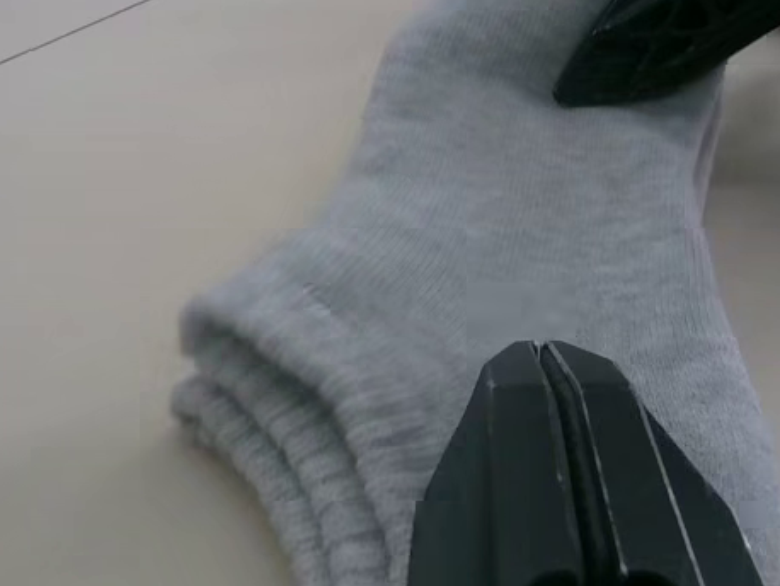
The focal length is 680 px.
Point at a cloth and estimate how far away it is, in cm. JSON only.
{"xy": [494, 215], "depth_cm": 13.2}
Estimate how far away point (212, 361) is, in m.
0.102
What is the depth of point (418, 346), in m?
0.102
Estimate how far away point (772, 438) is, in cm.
10.4
